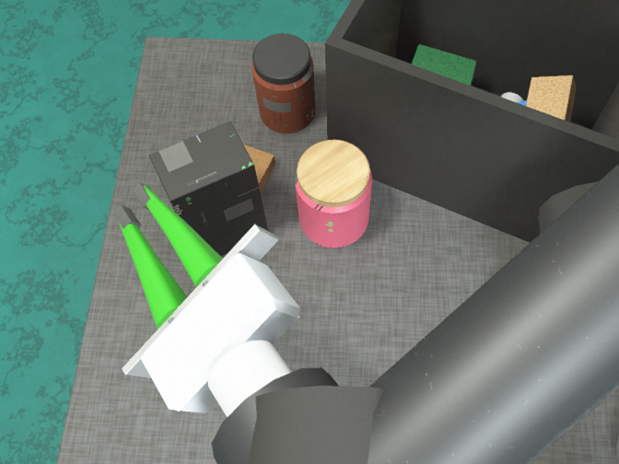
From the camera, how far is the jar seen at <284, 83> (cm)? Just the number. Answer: 80.4
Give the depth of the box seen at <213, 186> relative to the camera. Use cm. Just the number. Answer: 68.9
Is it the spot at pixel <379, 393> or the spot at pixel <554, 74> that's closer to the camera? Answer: spot at pixel <379, 393>
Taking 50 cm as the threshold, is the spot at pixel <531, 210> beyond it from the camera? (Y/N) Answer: Y.
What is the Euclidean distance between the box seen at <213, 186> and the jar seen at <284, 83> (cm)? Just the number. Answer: 18.3
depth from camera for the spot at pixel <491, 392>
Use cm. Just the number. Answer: 32.2
